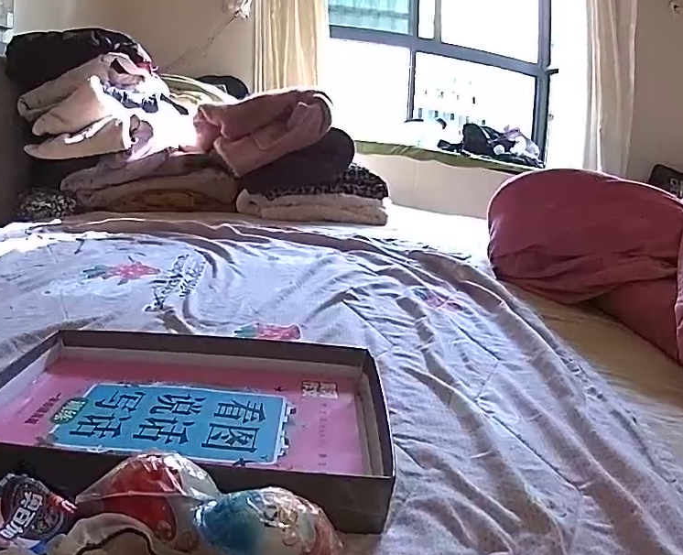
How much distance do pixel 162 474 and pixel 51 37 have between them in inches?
64.26

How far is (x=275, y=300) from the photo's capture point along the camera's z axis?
0.71 metres

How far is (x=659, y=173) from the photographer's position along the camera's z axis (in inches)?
116.40

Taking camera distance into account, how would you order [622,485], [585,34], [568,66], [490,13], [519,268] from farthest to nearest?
[490,13], [568,66], [585,34], [519,268], [622,485]

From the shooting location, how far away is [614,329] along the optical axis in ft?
2.77

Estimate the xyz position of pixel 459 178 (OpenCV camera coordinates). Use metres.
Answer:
(0.659, -0.573, 3.071)

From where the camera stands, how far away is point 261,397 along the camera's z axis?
0.46 metres

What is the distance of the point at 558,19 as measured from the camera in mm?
3382

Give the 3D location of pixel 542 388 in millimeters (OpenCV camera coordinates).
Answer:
(210, 101, 551)

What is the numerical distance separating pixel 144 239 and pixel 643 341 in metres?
0.86

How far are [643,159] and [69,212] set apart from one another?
3.02 m

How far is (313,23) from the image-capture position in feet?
8.73

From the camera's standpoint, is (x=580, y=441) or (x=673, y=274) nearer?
(x=580, y=441)

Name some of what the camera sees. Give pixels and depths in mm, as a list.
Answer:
- dark snack packet (17, 513): 226 mm
- shallow dark box (370, 499): 298 mm

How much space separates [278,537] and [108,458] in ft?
0.41

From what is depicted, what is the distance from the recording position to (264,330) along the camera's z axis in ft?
2.05

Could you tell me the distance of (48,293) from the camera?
2.225ft

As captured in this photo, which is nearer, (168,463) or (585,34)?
(168,463)
